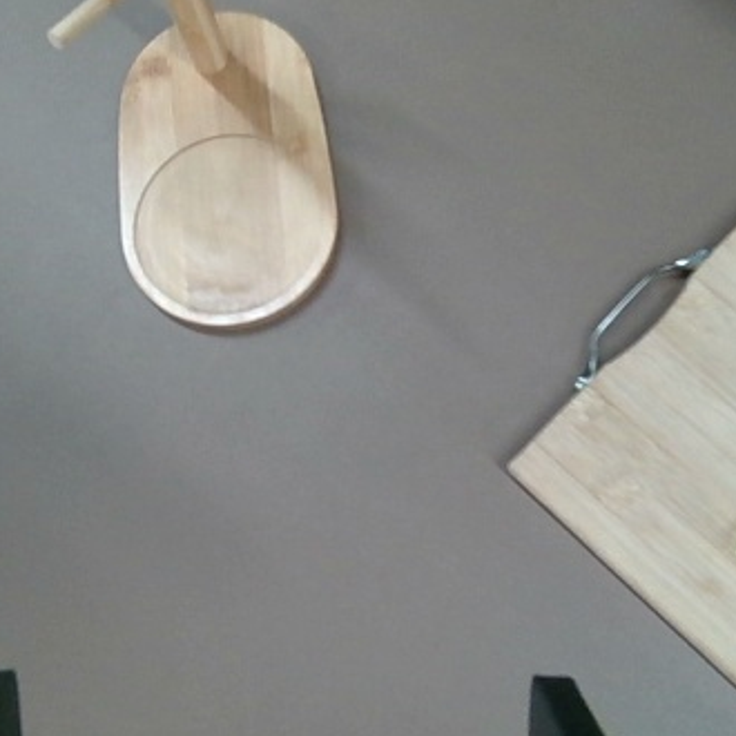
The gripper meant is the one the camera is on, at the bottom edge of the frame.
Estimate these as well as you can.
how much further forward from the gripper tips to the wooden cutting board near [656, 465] About 31.3 cm.
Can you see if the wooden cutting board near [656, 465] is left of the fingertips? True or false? False.
